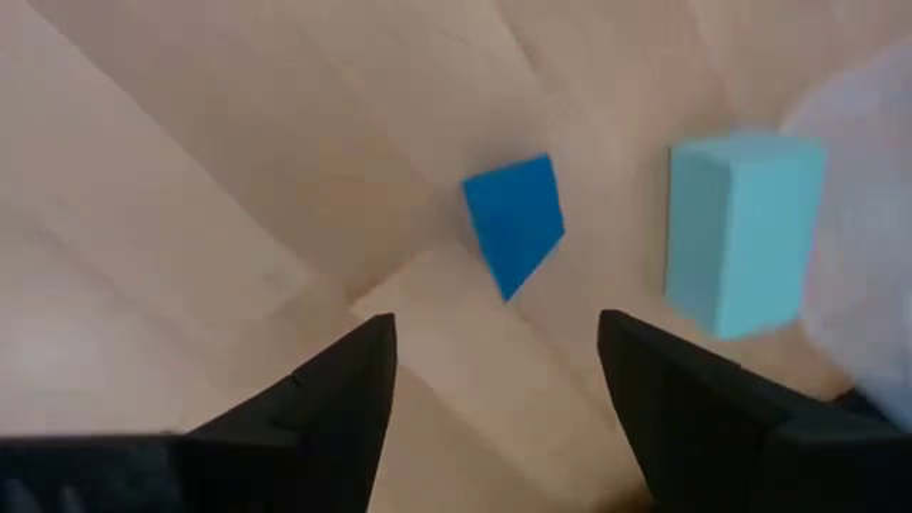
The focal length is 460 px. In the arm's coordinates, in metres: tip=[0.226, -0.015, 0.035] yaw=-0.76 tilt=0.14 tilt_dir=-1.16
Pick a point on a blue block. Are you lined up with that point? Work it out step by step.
Blue block: pixel (510, 193)
Where the gripper would land: (466, 247)
Offset right in the image ≈ 0.014 m
Offset up in the image ≈ 0.019 m
Image right, in the arm's axes = (cos(yaw), sin(yaw)) = (cos(-0.76), sin(-0.76)) = (0.725, -0.689)
Image up, in the arm's axes = (-sin(yaw), cos(yaw)) = (0.689, 0.725)
Move = offset right * image right + offset up * image up = 0.014 * (0.725, -0.689) + 0.019 * (0.689, 0.725) = (0.023, 0.004) m
Goal = tip + move = (0.226, -0.015) + (0.023, 0.004) = (0.249, -0.011) m
Distance to move = sqrt(0.023^2 + 0.004^2) = 0.023 m
Lined up (within 0.02 m)? 0.023 >= 0.02, so no
